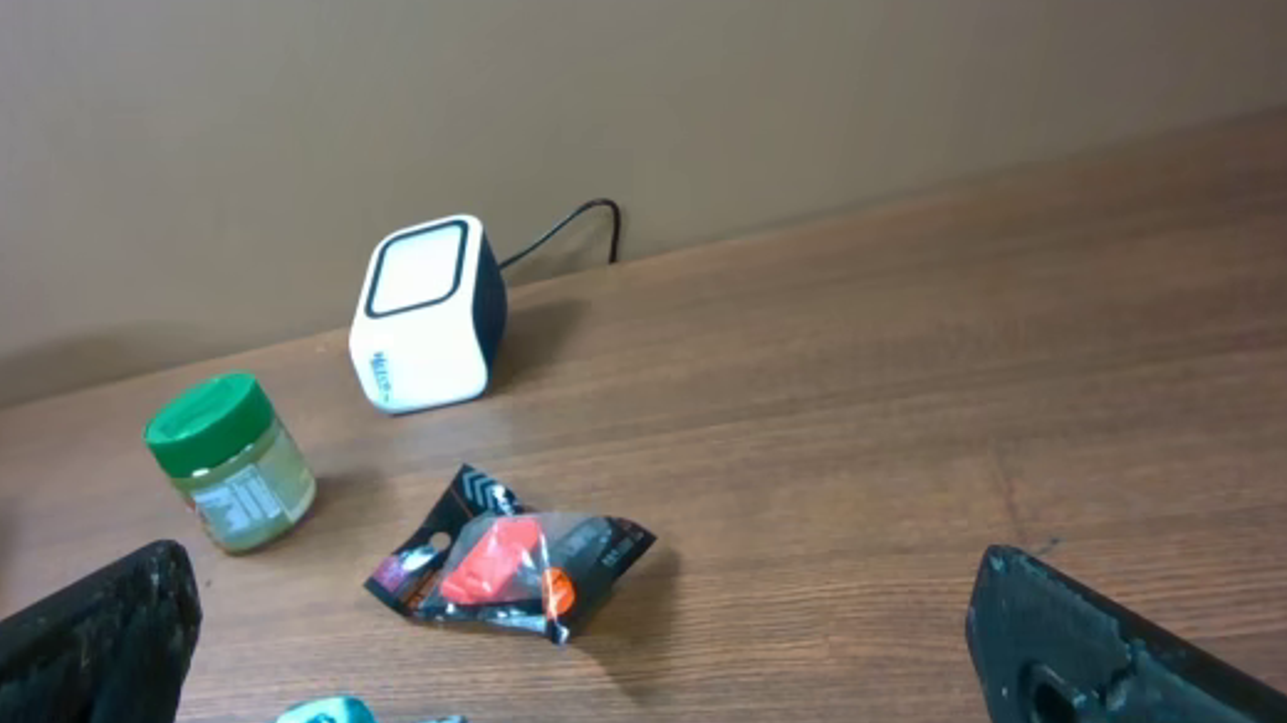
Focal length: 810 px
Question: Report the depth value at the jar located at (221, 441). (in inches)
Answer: 16.8in

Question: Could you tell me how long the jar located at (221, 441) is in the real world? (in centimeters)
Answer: 9.7cm

